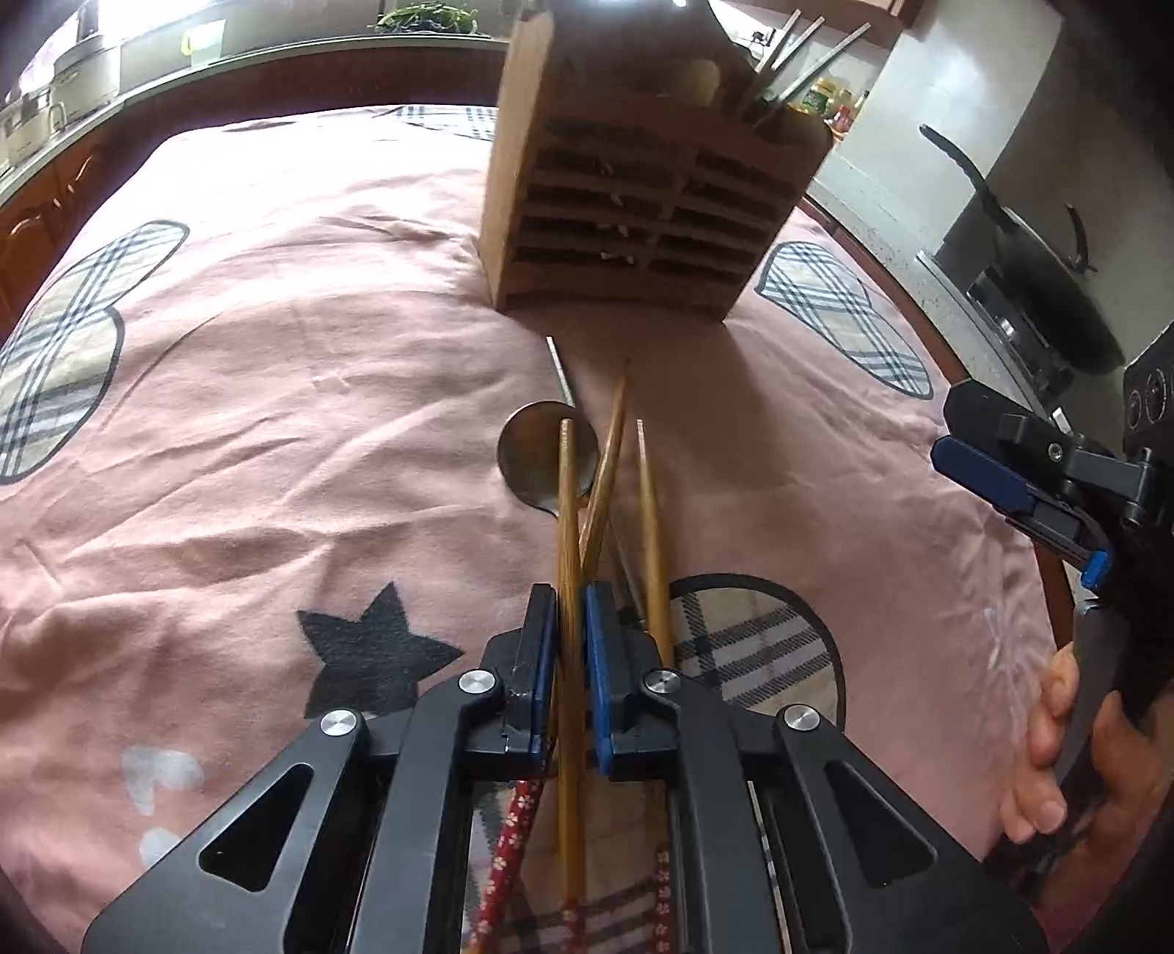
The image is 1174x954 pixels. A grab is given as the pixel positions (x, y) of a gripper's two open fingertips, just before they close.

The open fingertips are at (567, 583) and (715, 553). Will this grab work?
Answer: Yes

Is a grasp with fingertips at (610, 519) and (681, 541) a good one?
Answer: Yes

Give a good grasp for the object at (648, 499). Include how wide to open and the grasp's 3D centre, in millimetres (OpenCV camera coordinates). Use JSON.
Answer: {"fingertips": [[606, 528], [682, 534]], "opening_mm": 28, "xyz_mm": [27, 17, 152]}

